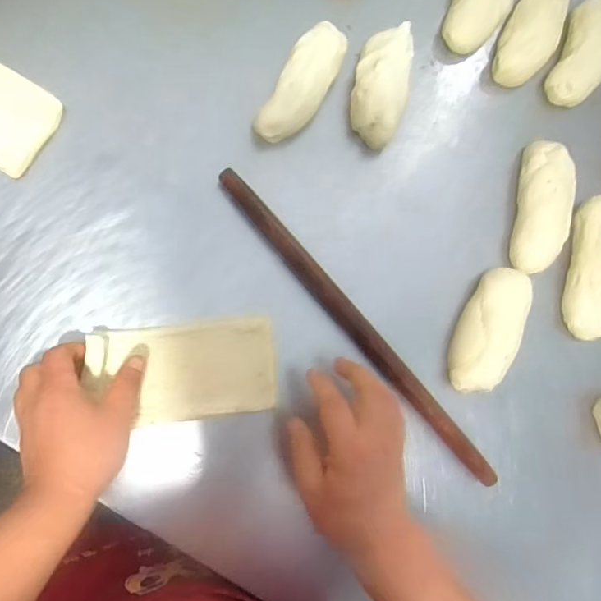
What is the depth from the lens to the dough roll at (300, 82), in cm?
49.9
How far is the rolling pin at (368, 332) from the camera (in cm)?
48.2
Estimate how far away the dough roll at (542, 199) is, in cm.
51.0
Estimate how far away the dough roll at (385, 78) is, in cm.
50.0
